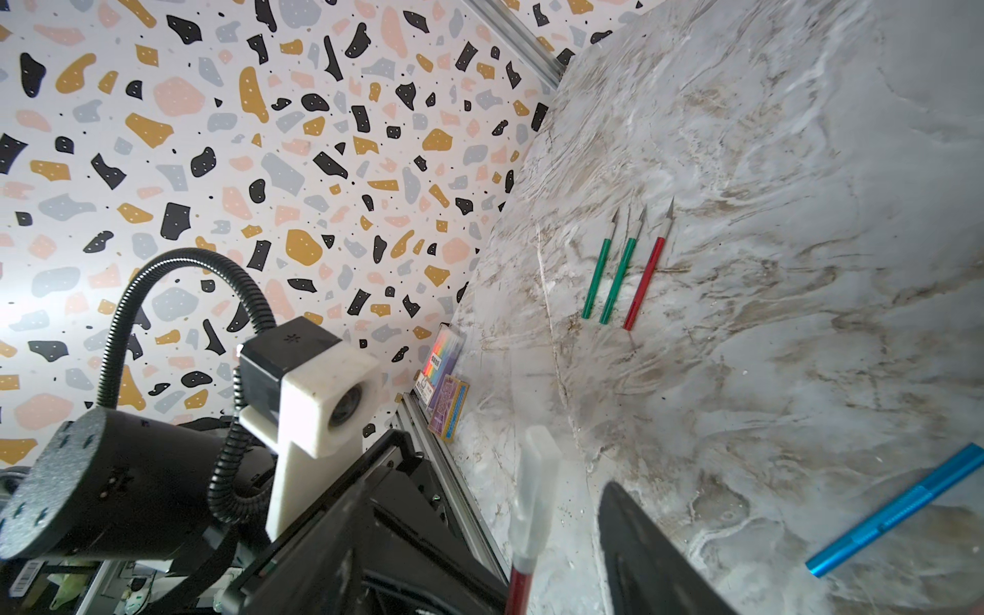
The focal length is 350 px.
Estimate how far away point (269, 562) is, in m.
0.141
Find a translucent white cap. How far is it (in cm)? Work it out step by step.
Pixel: (538, 472)
Opposite edges: (514, 497), (554, 502)
Apparent size = √((554 − 514)² + (502 − 497)²) = 40 px
Actual size ≈ 1.1 cm
Distance from the camera = focal length × actual size ÷ apparent size = 350 × 1.1 ÷ 40 = 9.6 cm
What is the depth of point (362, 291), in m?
0.693
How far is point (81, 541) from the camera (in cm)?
13.9
